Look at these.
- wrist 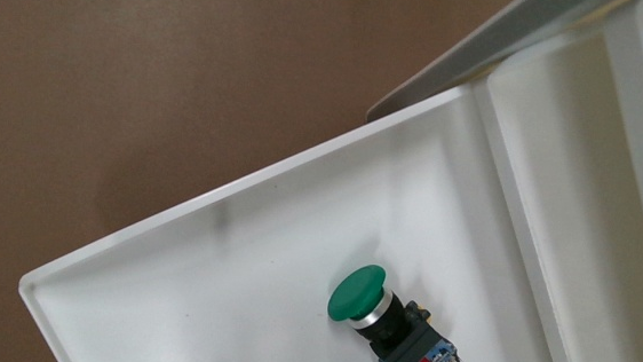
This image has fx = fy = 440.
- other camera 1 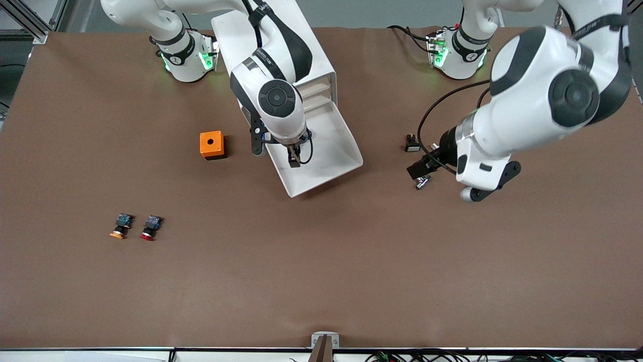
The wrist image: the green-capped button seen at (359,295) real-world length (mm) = 38
